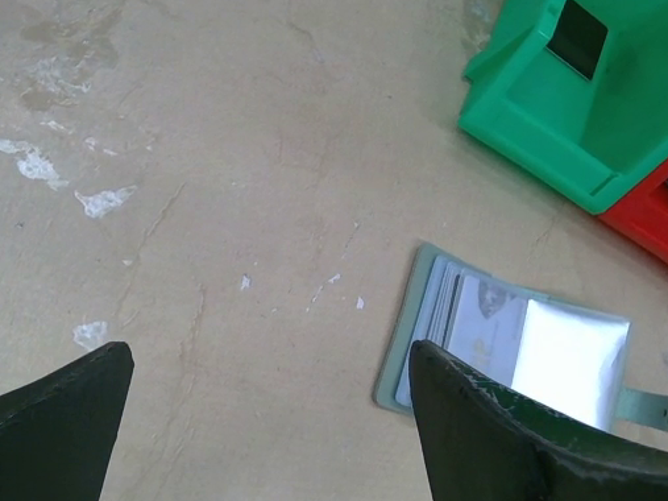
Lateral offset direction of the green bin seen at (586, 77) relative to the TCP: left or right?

Right.

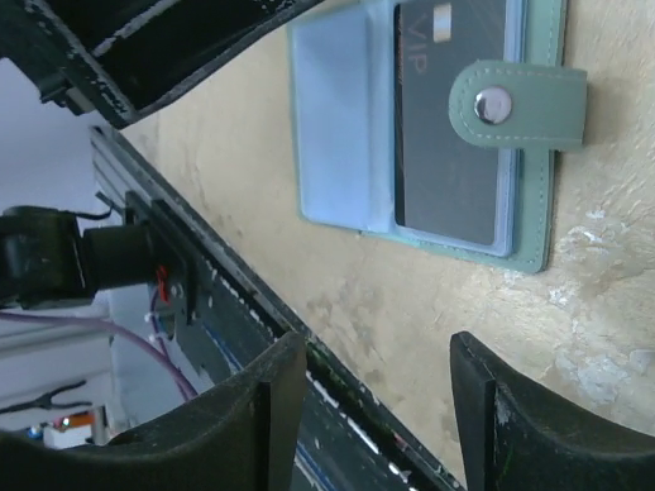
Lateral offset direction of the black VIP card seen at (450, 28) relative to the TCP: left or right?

Right.

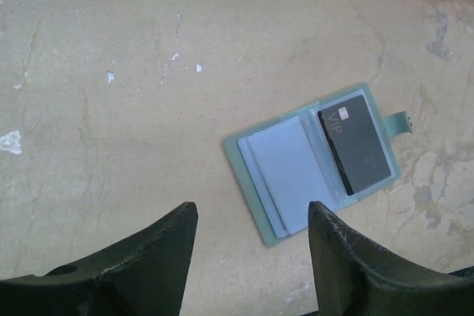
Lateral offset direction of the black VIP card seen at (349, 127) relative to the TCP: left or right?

Right.

